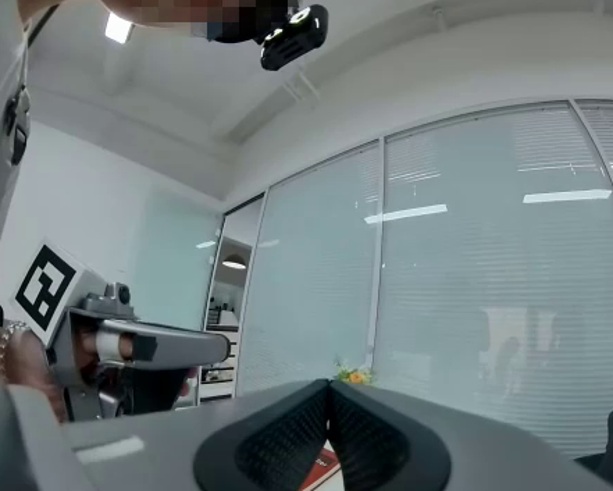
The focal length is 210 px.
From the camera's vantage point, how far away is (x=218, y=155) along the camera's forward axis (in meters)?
2.835

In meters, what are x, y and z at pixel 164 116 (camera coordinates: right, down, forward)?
(-1.838, -1.707, 2.314)

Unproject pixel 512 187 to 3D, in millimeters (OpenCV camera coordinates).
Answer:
(854, -284, 647)

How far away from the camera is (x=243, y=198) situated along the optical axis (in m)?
2.344

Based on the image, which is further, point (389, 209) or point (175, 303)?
point (175, 303)

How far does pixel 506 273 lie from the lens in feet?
1.881

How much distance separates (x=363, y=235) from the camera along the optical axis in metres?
1.088

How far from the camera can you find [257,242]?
180.1 cm

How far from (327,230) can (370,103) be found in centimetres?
110.4

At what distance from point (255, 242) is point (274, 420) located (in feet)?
5.974

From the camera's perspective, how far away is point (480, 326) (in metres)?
0.576

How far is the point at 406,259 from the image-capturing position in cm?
87.8

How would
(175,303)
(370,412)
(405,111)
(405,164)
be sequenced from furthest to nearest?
1. (175,303)
2. (405,111)
3. (405,164)
4. (370,412)

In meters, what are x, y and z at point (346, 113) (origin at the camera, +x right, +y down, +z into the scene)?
(0.312, -1.113, 1.624)

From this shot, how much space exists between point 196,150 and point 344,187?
2293 mm

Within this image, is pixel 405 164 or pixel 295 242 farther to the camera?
pixel 295 242

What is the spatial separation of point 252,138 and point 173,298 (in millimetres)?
2404

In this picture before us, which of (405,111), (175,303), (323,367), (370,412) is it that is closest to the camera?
(370,412)

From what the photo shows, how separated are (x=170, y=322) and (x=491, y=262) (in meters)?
2.646

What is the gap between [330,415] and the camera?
3.33 inches

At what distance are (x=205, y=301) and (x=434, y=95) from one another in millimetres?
2826

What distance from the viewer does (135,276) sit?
1824mm

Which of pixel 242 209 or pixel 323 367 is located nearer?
pixel 323 367
